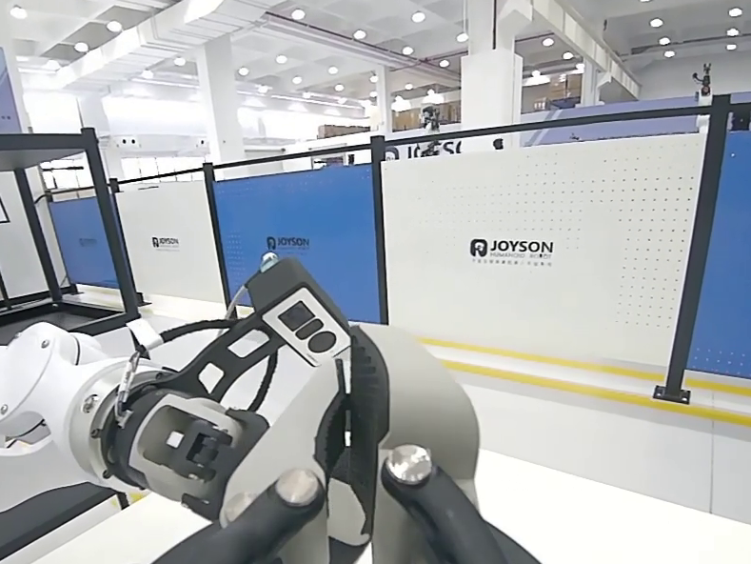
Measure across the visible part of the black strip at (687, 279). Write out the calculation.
Real size ~ 108.5 cm
Edge pixels: (671, 400), (714, 96)
Size in pixels = sqrt((714 - 671)**2 + (400 - 96)**2) = 307 px
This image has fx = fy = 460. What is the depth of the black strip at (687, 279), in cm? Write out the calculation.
Depth = focal length * real size / size in pixels = 460 * 108.5 / 307 = 162.6 cm
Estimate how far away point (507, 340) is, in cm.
210.0
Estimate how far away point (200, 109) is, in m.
5.990
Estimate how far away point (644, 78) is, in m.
6.232
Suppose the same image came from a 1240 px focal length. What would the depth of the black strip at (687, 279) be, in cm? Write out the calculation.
Depth = focal length * real size / size in pixels = 1240 * 108.5 / 307 = 438.2 cm
